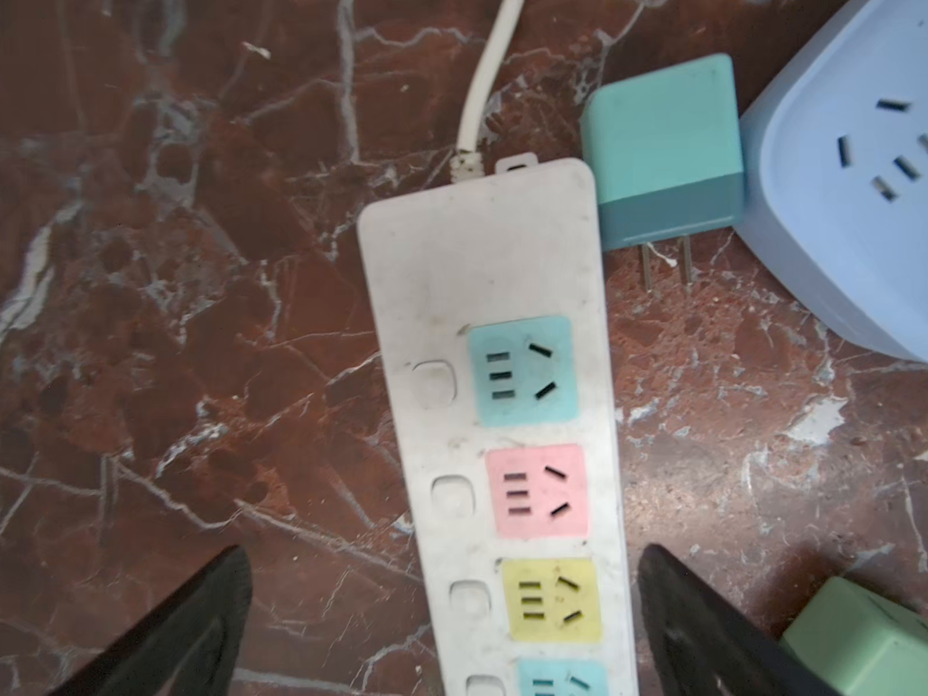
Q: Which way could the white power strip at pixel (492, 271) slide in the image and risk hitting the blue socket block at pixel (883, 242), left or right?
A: right
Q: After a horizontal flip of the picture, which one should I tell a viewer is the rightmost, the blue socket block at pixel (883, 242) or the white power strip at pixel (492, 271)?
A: the white power strip
